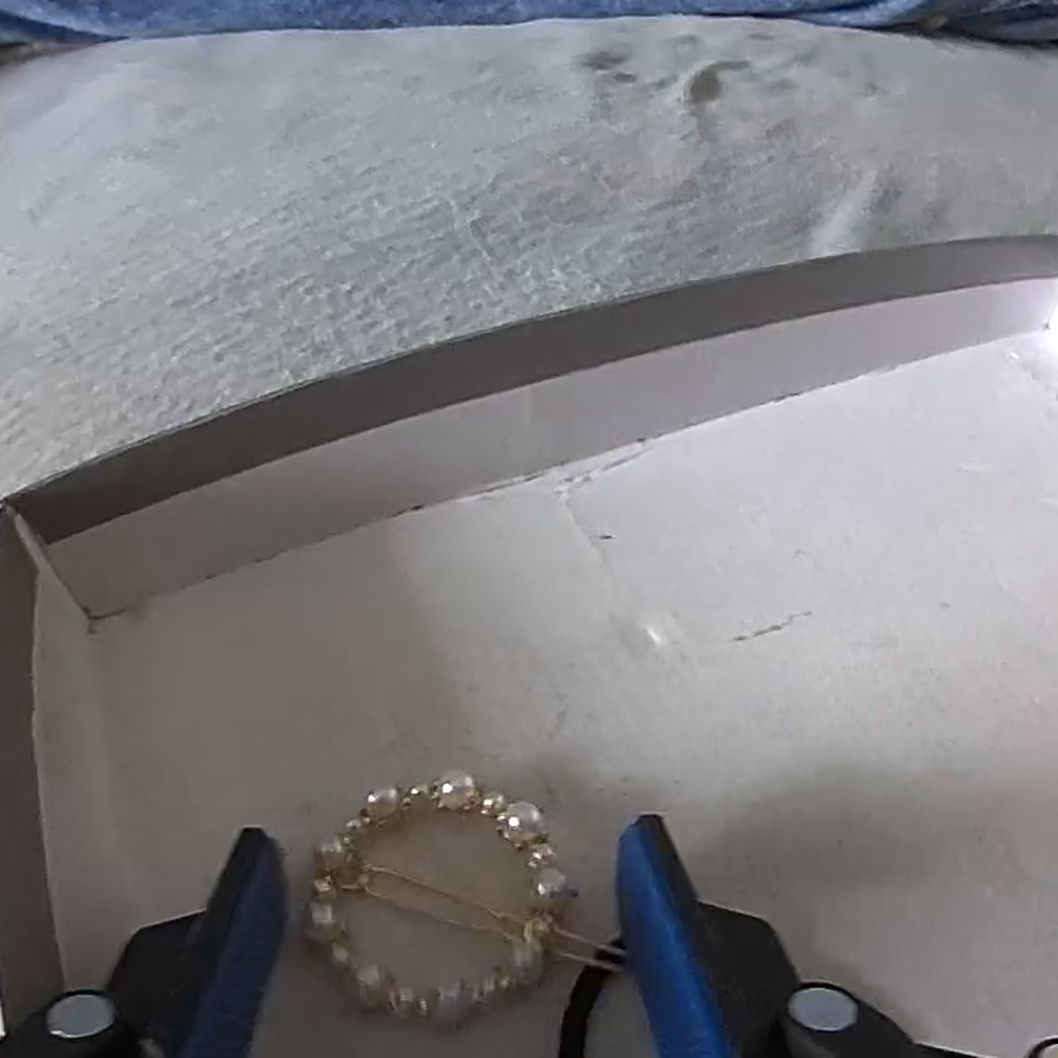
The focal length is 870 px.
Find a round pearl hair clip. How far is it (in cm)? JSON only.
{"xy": [536, 933], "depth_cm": 12.2}
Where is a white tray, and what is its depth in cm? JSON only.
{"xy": [763, 571], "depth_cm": 16.6}
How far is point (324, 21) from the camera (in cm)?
56.3
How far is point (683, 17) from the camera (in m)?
0.55
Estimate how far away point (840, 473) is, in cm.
18.3
